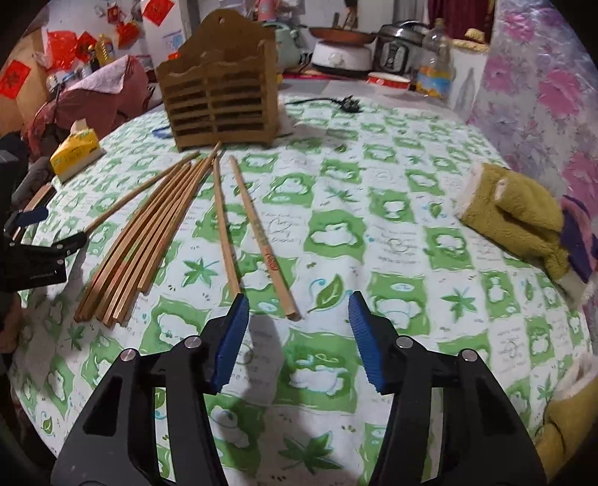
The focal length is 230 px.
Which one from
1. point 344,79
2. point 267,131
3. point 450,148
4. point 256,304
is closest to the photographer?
point 256,304

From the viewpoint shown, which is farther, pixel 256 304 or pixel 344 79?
pixel 344 79

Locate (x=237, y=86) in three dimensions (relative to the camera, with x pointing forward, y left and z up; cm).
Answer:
(21.4, 7.1, 17.5)

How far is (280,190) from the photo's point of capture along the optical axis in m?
0.205

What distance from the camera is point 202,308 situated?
0.428 feet

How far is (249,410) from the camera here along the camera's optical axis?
0.090 meters

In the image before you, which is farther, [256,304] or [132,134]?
[132,134]

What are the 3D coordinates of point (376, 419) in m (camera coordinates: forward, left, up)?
(0.085, -0.039, -0.091)

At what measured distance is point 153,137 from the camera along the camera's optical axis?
0.327 m

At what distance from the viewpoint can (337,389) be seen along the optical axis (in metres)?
0.098

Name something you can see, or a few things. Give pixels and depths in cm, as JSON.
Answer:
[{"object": "wooden holder", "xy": [219, 101], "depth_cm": 23.0}, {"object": "outermost chopstick", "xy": [264, 239], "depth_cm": 16.6}]

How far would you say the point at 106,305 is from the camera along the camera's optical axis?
0.124 meters

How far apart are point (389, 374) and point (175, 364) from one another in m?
0.072

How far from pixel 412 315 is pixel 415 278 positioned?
28 millimetres

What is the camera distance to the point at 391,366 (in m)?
0.067

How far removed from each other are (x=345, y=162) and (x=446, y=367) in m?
0.219

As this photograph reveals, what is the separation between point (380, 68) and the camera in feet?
2.011

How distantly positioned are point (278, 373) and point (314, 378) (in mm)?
19
